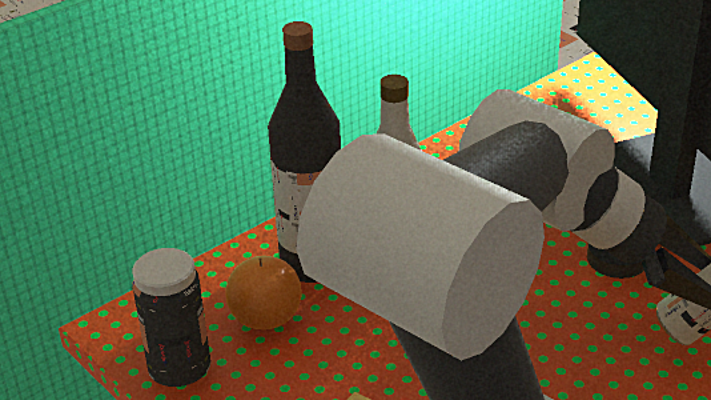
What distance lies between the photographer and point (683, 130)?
4.599ft

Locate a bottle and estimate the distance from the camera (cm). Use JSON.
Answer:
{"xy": [298, 139], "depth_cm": 126.3}

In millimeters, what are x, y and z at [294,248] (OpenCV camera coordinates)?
(-67, 54, 1351)

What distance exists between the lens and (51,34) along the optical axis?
1.437 metres

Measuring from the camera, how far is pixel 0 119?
1.444 m

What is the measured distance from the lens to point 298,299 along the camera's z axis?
129.7cm

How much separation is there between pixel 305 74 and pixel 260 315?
0.833ft

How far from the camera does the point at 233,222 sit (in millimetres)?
1775

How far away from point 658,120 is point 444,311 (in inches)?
34.76

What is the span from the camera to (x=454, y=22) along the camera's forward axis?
74.81 inches

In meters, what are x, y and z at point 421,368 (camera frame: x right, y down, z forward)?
(0.042, 0.106, 0.768)

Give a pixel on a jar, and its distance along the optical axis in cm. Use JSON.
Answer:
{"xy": [171, 316], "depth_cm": 118.8}

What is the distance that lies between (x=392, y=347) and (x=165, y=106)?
0.503m

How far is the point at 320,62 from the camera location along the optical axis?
5.725 ft

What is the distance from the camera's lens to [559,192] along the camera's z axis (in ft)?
3.327
